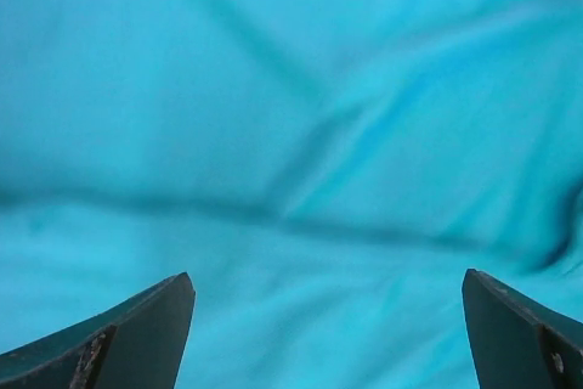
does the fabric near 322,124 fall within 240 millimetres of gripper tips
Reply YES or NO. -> YES.
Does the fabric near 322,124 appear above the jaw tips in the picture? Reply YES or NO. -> YES.
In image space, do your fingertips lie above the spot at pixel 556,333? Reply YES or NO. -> YES.
